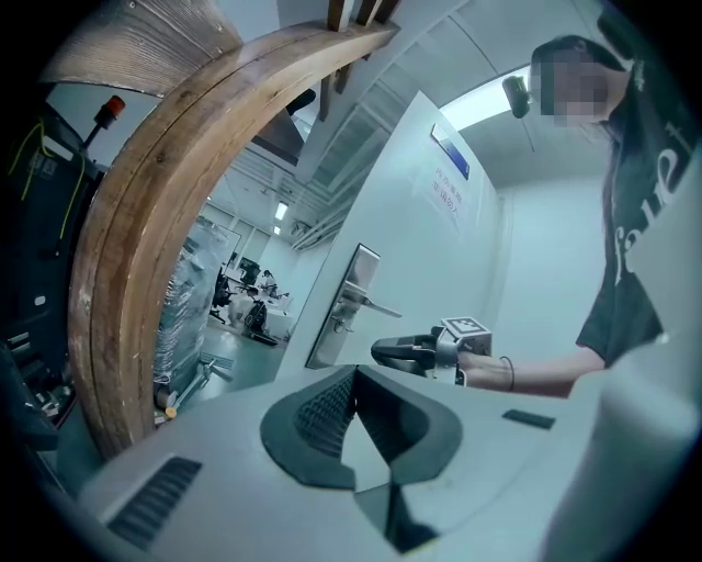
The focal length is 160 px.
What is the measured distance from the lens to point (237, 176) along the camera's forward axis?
9.347 ft

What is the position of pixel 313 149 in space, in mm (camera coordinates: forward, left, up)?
(1632, 475, 1562)

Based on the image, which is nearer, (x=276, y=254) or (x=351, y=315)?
(x=351, y=315)

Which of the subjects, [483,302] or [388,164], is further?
[483,302]

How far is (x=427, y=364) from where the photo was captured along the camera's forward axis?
0.773ft

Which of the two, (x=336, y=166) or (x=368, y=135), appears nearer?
(x=368, y=135)

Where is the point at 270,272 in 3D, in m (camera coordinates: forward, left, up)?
(4.091, 2.180, 0.231)

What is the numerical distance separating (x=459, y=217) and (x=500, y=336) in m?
0.653

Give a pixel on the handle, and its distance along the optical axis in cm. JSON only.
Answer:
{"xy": [368, 303], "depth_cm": 39.9}

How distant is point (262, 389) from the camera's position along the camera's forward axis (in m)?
0.065

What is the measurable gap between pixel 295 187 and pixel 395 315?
325.1cm

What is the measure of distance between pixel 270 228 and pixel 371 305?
4.772 meters

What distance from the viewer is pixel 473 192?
66.3 centimetres

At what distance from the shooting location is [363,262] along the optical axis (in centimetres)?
40.9

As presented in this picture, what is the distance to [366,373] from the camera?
0.092 metres

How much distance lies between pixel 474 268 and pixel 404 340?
67.7 cm

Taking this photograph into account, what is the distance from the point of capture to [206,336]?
1.520 metres

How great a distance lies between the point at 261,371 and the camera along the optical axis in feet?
5.006
